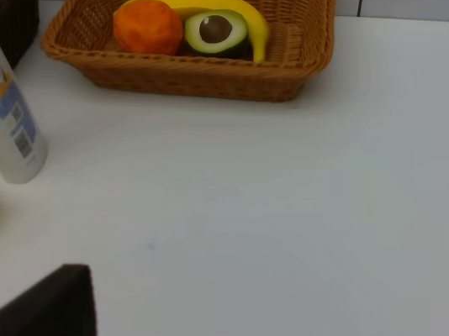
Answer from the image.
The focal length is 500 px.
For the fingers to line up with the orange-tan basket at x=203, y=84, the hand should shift 7.1 cm left.
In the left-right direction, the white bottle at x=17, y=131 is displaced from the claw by 22.4 cm left.
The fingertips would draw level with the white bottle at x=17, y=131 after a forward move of 32.8 cm.
